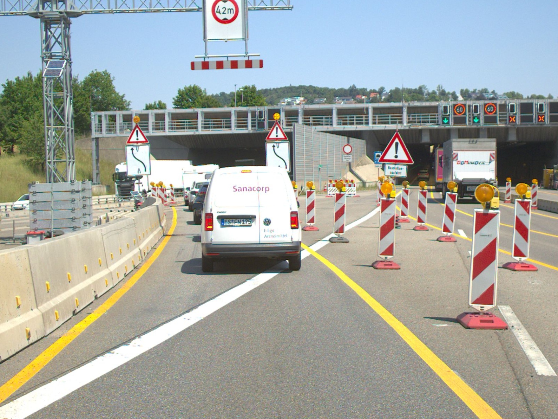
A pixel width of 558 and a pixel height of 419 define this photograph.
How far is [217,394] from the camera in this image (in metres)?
8.75

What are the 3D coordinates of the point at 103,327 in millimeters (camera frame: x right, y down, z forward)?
(-1897, 1265, 13067)

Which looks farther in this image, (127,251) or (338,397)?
(127,251)

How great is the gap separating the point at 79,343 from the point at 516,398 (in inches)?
188

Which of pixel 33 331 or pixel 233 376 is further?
pixel 33 331

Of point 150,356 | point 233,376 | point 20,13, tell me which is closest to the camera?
point 233,376

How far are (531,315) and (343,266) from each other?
8639 mm

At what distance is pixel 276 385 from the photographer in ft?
30.3

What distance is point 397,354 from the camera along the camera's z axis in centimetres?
1094

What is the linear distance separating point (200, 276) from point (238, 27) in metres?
14.5

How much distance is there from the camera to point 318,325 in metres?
13.1

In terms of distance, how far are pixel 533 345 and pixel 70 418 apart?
17.3ft

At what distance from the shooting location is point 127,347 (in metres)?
11.3

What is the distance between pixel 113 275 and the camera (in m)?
17.2

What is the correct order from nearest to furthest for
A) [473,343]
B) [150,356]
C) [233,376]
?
[233,376] → [150,356] → [473,343]

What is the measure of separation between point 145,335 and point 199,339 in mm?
679

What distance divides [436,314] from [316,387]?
5527mm

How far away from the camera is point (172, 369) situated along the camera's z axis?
10057mm

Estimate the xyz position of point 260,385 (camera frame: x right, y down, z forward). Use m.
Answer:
(-0.14, 1.33, 9.16)

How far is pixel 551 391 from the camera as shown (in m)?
8.99

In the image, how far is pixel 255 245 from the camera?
65.8ft

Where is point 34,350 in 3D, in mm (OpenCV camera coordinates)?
(-2267, 1302, 11212)

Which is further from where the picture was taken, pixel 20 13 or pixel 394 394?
pixel 20 13
